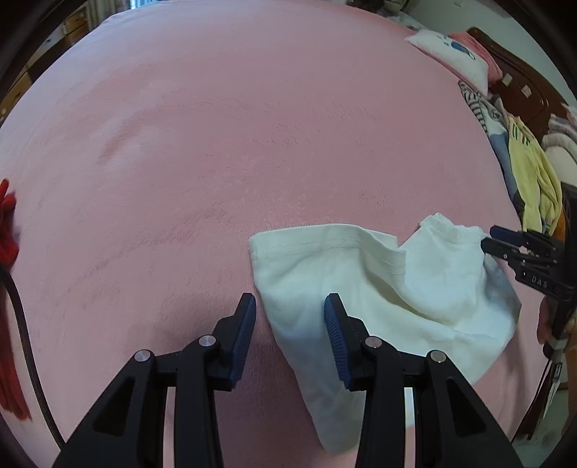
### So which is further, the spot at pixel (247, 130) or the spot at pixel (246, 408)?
the spot at pixel (247, 130)

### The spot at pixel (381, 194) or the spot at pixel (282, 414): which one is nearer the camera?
the spot at pixel (282, 414)

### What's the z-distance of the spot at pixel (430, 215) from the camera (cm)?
20.0 cm

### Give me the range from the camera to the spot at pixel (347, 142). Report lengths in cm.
20.1 cm

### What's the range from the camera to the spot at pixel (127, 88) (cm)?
17.1 cm

